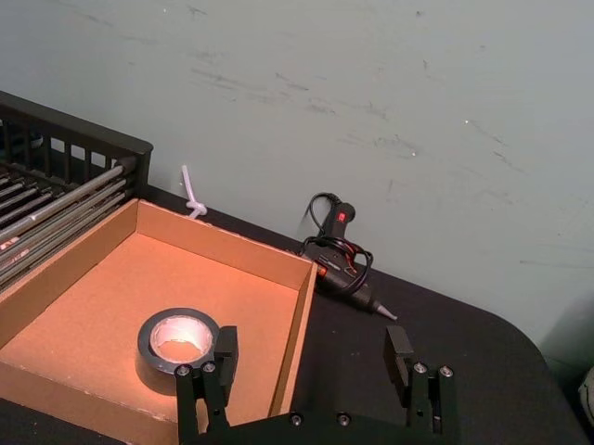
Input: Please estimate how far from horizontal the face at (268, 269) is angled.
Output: 86°.
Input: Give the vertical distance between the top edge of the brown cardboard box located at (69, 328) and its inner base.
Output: 3.7 cm.
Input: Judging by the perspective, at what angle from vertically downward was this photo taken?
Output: 61°.
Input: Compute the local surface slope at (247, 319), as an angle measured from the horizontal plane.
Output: 0°.
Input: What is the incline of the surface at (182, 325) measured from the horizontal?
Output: 84°.
